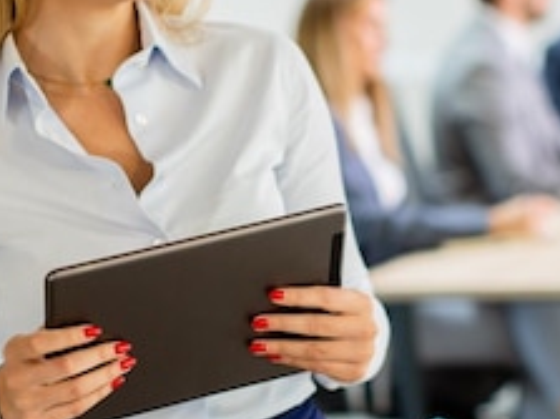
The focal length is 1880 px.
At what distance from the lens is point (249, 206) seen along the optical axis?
191 cm

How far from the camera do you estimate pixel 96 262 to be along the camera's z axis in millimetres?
1653

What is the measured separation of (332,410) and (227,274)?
2.46m

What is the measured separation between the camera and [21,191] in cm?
186

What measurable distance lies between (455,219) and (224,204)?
7.64 feet

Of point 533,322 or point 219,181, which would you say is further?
point 533,322

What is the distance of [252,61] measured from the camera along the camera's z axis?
6.36 feet

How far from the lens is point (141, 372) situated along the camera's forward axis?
1751mm

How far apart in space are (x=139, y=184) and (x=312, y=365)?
0.27 m

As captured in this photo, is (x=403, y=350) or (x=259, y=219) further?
(x=403, y=350)

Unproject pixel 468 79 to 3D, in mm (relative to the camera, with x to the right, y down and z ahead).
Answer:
(475, -329, 4745)

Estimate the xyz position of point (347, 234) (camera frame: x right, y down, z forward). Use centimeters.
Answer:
(7, 3, 193)

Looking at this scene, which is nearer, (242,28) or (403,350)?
(242,28)

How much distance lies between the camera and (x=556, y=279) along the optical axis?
3.64 m

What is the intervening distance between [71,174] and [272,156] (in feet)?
0.68

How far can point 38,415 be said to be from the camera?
173 centimetres

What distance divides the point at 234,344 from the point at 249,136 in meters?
0.24

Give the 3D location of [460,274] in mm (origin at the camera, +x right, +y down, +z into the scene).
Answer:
(367, 132, 3822)

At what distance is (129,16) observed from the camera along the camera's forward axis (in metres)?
1.97

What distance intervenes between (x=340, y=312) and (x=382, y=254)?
2.29 m

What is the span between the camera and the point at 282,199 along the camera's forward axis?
6.45 ft
